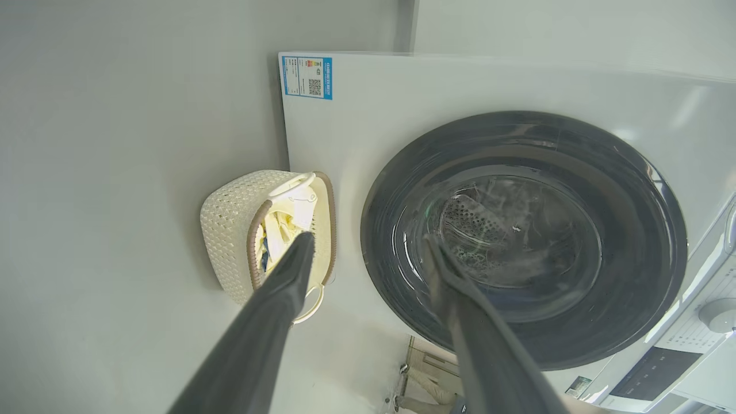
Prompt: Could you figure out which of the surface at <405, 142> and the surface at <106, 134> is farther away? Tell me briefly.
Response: The surface at <405, 142>, by depth.

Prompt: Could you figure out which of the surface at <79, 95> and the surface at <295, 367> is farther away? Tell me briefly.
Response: The surface at <295, 367>, I'd say.

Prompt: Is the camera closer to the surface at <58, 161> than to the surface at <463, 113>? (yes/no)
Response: Yes.

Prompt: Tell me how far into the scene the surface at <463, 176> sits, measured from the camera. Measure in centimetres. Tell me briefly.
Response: 46.2 centimeters or so.

